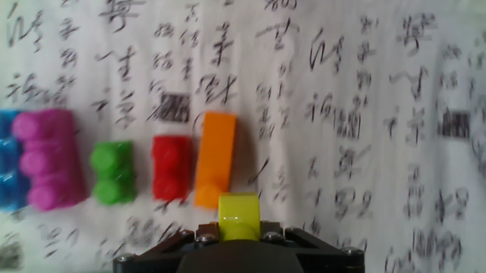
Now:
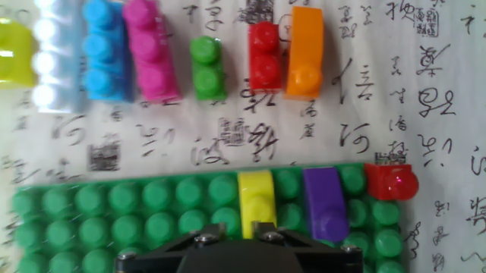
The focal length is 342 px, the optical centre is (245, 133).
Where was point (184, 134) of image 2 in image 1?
[88, 236]
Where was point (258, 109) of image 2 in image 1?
[170, 208]
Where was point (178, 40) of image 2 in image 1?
[85, 136]
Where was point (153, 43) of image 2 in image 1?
[44, 161]
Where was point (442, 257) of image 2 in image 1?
out of view
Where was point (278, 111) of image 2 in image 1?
[191, 211]
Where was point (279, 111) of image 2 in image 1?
[193, 211]
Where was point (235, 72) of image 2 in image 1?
[146, 170]
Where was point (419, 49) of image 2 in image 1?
[338, 152]
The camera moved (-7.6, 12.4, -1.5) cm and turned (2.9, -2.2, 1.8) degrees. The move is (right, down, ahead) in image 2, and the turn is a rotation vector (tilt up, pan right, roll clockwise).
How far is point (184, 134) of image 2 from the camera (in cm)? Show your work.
In image 1: (88, 236)
Lens distortion: small
Without the rotation = (88, 236) rotated by (-2.9, 2.2, -1.8) degrees = (105, 258)
Parallax in y = 258 - 134 = 124 px
Pixels from centre = 258 - 133 = 125 px
Depth = (focal length * move down - pixels from centre * move ahead) / parallax = (342 * 12.4 - 125 * (-1.5)) / 124 = (4240.8 - (-187.5)) / 124 = 4428.3 / 124 = 35.7 cm
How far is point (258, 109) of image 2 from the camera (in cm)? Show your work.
In image 1: (170, 208)
Lens distortion: small
Without the rotation = (170, 208) rotated by (-2.9, 2.2, -1.8) degrees = (185, 228)
Parallax in y = 228 - 109 = 119 px
Pixels from centre = 228 - 133 = 95 px
Depth = (focal length * move down - pixels from centre * move ahead) / parallax = (342 * 12.4 - 95 * (-1.5)) / 119 = (4240.8 - (-142.5)) / 119 = 4383.3 / 119 = 36.8 cm
